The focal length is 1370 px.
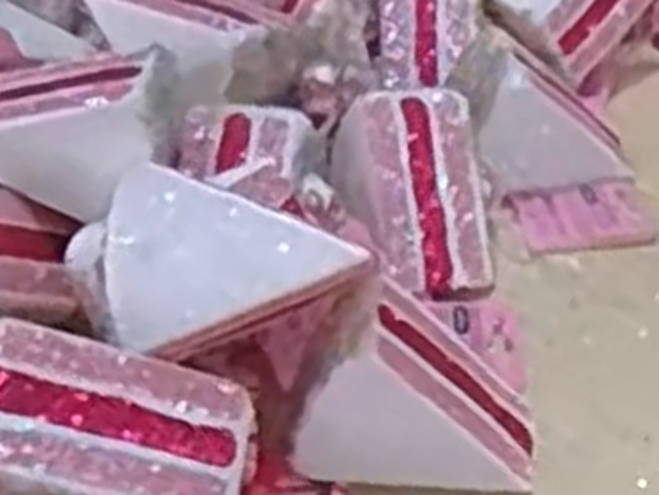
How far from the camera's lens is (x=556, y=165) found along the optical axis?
646 mm

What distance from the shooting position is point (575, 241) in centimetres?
62.4

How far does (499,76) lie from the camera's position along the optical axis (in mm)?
626

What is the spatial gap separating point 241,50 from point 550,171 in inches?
6.08

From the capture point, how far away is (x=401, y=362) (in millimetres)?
477

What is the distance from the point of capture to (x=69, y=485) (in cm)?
43.4

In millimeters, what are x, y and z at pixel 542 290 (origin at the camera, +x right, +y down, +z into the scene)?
(93, 19, 596)

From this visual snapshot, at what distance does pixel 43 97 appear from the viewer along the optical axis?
0.569m

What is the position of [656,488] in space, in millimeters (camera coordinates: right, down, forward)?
(121, 90, 498)

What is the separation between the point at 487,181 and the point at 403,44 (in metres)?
0.119

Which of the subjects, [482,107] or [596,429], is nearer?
[596,429]

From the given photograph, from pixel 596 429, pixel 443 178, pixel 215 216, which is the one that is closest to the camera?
pixel 215 216

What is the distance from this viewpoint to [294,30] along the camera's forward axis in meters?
0.634

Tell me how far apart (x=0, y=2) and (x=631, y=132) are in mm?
315

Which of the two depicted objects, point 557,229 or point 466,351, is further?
point 557,229

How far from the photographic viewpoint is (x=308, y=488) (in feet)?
1.634

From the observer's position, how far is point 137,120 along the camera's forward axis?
1.796 ft

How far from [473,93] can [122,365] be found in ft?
0.821

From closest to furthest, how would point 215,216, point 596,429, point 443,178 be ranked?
point 215,216 < point 596,429 < point 443,178

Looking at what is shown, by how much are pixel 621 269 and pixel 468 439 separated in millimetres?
158

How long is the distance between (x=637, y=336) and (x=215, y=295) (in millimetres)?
196

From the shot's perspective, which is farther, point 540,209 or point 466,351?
point 540,209

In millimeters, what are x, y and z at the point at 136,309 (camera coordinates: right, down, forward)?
(-64, 21, 466)
